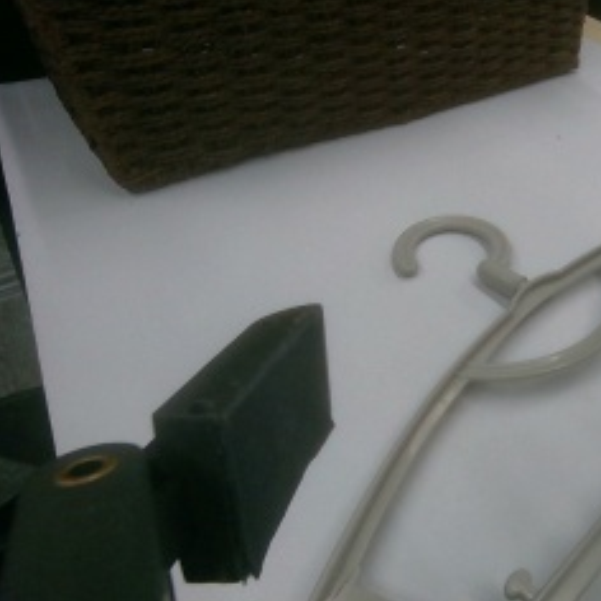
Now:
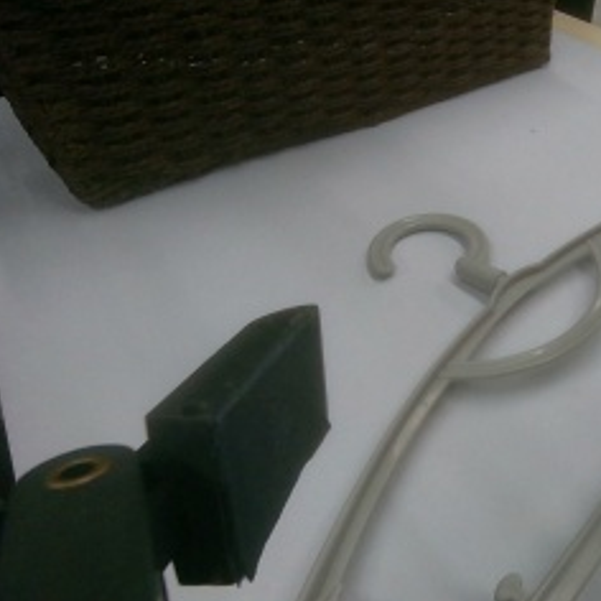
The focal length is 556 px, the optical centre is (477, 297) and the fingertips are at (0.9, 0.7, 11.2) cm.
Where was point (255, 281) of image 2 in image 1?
[282, 273]
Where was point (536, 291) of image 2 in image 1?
[555, 298]
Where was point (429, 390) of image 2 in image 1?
[448, 389]
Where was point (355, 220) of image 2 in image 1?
[380, 217]
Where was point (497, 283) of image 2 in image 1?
[518, 288]
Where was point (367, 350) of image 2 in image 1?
[389, 346]
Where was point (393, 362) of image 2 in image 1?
[414, 360]
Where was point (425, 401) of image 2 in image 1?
[444, 400]
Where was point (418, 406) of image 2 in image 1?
[437, 404]
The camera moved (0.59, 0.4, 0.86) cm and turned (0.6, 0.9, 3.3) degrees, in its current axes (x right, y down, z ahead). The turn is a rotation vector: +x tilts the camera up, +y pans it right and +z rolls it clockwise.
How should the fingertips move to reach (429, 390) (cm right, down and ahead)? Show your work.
Same point in image 1: (448, 389)
Lens distortion: small
Without the rotation = (448, 389) rotated by (-0.6, -0.9, -3.3) degrees = (445, 397)
Disparity in x = 445 - 429 = 16 px
Pixels from centre = 445 - 477 = -32 px
Depth = (focal length * move right - pixels from centre * move ahead) / disparity = (556 * 0.59 - (-32) * 0.86) / 16 = (328.04 - (-27.52)) / 16 = 355.56 / 16 = 22.2 cm
Right of the camera = (x - centre x) * depth / focal length = (429 - 477) * 22.2 / 556 = -1.9 cm
Down from the camera = (y - centre y) * depth / focal length = (390 - 297) * 22.2 / 556 = 3.7 cm
From the fingertips = (right, down, depth) - fingertips = (-1.9, 3.7, 22.2) - (0.9, 0.7, 11.2) = (-2.8, 3.0, 11.0) cm
Between the fingers? no
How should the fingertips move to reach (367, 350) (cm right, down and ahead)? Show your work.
Same point in image 1: (389, 346)
Lens distortion: small
Without the rotation = (389, 346) rotated by (-0.6, -0.9, -3.3) degrees = (383, 357)
Disparity in x = 383 - 367 = 16 px
Pixels from centre = 383 - 477 = -94 px
Depth = (focal length * move right - pixels from centre * move ahead) / disparity = (556 * 0.59 - (-94) * 0.86) / 16 = (328.04 - (-80.84)) / 16 = 408.88 / 16 = 25.6 cm
Right of the camera = (x - centre x) * depth / focal length = (367 - 477) * 25.6 / 556 = -5.1 cm
Down from the camera = (y - centre y) * depth / focal length = (350 - 297) * 25.6 / 556 = 2.4 cm
From the fingertips = (right, down, depth) - fingertips = (-5.1, 2.4, 25.6) - (0.9, 0.7, 11.2) = (-6.0, 1.7, 14.4) cm
Between the fingers? no
